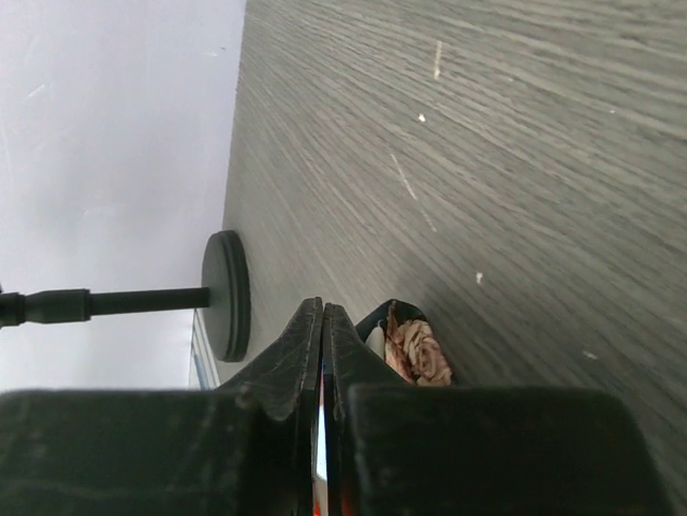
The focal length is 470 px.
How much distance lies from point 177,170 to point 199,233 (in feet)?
0.26

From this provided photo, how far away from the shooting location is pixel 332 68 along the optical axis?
0.21m

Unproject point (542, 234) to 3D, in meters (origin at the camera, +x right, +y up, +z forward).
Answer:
(0.047, 0.005, 0.110)

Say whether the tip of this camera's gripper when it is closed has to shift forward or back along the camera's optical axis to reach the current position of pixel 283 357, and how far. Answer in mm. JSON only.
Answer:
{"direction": "back", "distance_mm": 54}

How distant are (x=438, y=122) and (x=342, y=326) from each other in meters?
0.07

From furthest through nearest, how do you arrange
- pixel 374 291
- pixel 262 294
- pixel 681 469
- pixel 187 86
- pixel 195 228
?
1. pixel 195 228
2. pixel 187 86
3. pixel 262 294
4. pixel 374 291
5. pixel 681 469

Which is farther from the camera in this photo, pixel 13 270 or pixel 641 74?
pixel 13 270

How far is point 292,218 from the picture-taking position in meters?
0.26

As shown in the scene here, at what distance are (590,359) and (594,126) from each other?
0.05 metres

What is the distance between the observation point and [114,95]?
1.306 ft

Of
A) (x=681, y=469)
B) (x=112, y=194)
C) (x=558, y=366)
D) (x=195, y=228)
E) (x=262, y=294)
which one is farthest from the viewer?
(x=195, y=228)

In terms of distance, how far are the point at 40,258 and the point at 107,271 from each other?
0.210 feet

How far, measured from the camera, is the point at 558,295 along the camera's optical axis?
0.11 metres

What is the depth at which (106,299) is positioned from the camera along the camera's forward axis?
34.0 centimetres

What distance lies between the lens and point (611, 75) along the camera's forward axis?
0.09 meters

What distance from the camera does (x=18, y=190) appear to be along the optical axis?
41.0 centimetres

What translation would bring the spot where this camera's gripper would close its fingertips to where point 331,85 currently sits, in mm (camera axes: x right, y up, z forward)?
(1, 95, 59)

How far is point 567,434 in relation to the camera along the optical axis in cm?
3.2

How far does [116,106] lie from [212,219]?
0.484 feet

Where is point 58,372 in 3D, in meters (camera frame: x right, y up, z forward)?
(-0.341, -0.137, 0.541)

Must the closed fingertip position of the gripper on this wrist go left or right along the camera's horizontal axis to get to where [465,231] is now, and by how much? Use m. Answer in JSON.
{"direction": "right", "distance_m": 0.042}

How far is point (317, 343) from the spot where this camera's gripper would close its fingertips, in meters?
0.04

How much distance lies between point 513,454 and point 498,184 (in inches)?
3.93

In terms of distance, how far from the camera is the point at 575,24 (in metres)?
0.10

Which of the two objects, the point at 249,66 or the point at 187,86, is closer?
the point at 249,66

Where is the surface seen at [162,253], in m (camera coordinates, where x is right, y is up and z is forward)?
(-0.199, 0.005, 0.504)

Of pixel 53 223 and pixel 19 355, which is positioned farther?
pixel 19 355
